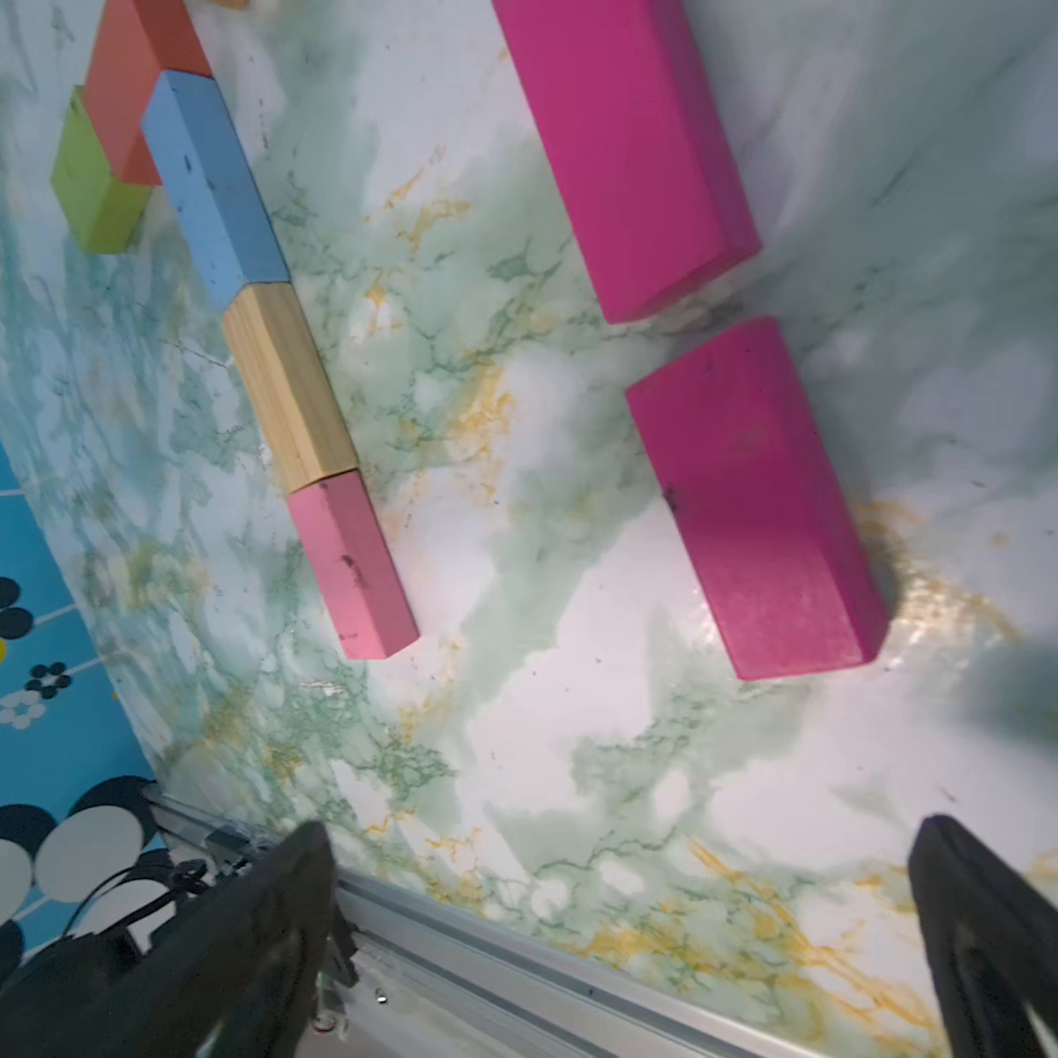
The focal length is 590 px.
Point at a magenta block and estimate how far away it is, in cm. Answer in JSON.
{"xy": [606, 56], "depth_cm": 10.0}
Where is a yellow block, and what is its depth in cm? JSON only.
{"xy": [265, 328], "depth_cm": 18.7}
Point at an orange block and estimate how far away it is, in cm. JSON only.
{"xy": [147, 38], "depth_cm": 17.6}
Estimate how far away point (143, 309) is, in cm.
26.1
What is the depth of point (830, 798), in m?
0.13
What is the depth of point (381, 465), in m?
0.19
